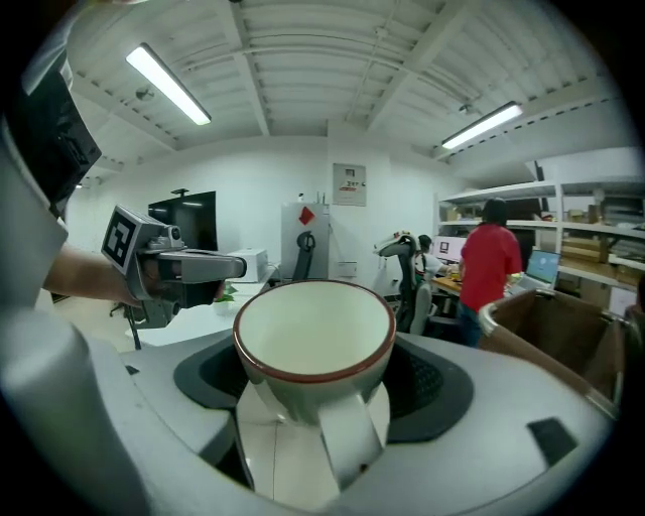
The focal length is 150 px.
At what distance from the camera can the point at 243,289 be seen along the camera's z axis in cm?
111.1

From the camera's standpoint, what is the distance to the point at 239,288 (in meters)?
1.12

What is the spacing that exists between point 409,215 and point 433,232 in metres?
0.65

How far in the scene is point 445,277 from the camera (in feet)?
4.52

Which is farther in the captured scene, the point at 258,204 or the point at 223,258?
the point at 258,204

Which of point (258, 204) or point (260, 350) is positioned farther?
point (258, 204)

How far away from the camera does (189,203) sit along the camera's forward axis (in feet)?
4.74

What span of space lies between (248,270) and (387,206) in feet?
6.44

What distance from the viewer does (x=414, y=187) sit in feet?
7.22

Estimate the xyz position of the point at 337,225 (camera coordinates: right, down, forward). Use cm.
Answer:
(25.1, -41.9, 197.8)

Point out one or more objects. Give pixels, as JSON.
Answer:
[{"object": "cup", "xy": [313, 339]}]

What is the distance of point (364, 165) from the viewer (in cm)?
188.6

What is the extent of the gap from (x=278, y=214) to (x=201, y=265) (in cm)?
206.6

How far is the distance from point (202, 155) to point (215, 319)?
2.58 meters

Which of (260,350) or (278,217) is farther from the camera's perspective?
(278,217)

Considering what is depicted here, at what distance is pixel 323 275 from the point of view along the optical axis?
1718mm

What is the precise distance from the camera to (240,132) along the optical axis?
1.81 metres

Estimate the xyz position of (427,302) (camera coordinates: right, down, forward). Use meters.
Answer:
(0.723, 0.303, 0.856)
